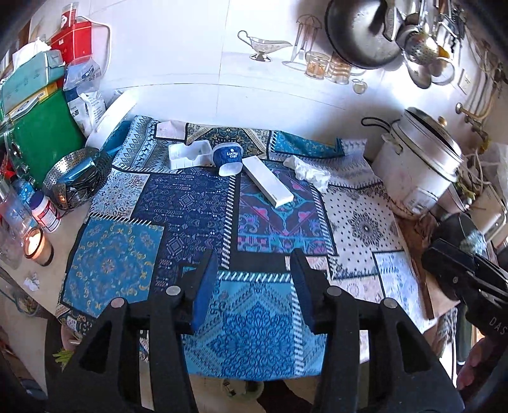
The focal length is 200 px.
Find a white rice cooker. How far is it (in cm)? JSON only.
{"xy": [418, 165], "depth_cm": 34.2}
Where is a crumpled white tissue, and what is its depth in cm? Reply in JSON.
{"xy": [308, 171], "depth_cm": 45.8}
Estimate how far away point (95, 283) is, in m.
0.235
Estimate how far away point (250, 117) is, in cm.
50.8
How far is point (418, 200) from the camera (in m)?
0.380
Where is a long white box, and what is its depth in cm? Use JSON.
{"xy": [268, 181], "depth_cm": 43.9}
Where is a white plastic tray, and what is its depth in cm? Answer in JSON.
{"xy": [187, 156], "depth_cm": 45.6}
